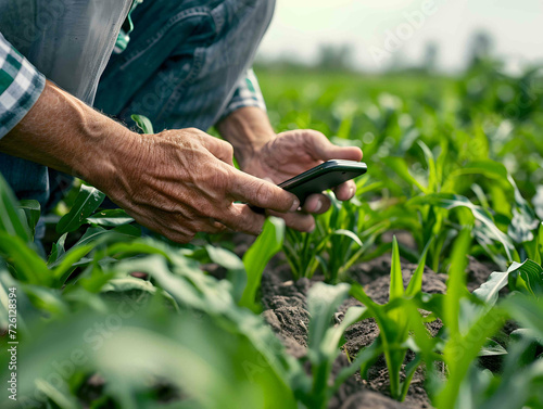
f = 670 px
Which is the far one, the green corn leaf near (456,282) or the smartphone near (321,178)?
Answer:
the smartphone
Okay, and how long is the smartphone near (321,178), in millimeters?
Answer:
139 millimeters
